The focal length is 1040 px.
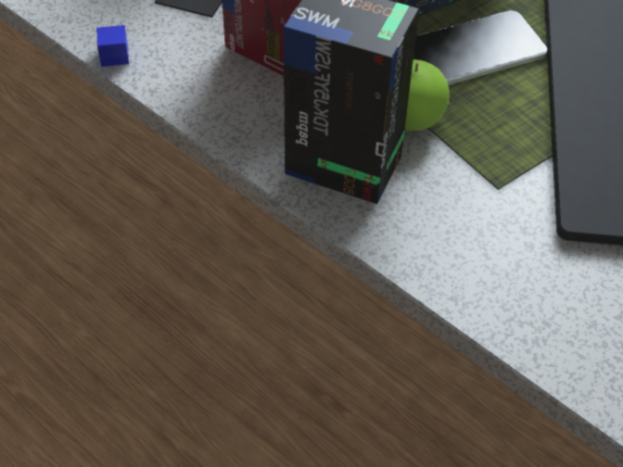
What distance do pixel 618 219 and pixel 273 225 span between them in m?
0.99

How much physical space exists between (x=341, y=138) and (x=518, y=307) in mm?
201

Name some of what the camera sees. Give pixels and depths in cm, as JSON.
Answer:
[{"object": "phone", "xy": [480, 46], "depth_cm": 102.7}, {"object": "box", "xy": [347, 92], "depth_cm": 82.4}, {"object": "block", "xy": [112, 45], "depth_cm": 99.9}]

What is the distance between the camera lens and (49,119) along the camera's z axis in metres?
1.98

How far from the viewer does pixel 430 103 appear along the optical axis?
925mm

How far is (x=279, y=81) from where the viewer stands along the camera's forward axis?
1.01 metres

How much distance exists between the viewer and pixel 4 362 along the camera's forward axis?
1.64 metres

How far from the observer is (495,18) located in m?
1.05

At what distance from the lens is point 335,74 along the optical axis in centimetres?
81.5

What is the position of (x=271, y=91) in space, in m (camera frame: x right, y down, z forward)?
(-0.039, -0.137, 1.000)

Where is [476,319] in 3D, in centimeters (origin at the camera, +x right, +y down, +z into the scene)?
(13.3, 6.9, 84.1)

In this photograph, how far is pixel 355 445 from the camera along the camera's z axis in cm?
156.4

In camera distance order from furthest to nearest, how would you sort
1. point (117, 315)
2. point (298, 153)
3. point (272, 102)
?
point (117, 315)
point (272, 102)
point (298, 153)

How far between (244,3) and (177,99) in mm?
111

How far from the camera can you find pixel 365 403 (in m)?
1.61

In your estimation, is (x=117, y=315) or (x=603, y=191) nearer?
(x=603, y=191)

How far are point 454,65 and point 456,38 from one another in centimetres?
3.9
